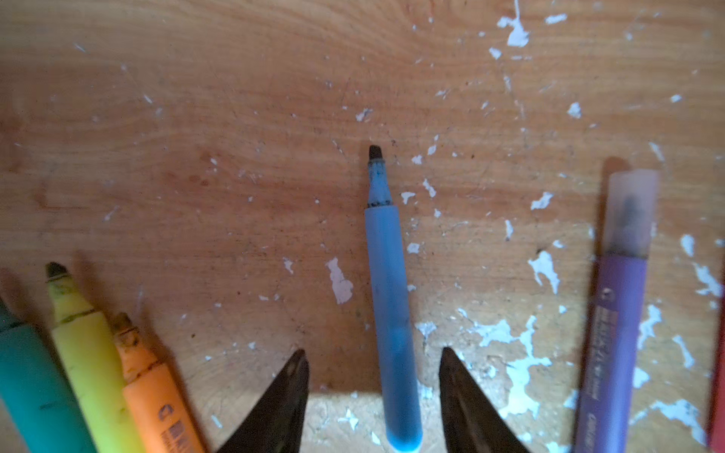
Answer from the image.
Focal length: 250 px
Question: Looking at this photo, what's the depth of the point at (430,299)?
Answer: 11.9 centimeters

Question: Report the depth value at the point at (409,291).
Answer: 11.9 centimeters

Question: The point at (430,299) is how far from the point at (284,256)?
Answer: 7.0 centimeters

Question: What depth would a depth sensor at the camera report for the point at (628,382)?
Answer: 10.7 centimeters

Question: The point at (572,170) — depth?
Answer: 12.2 centimeters

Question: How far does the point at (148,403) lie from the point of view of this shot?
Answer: 10.3 centimeters

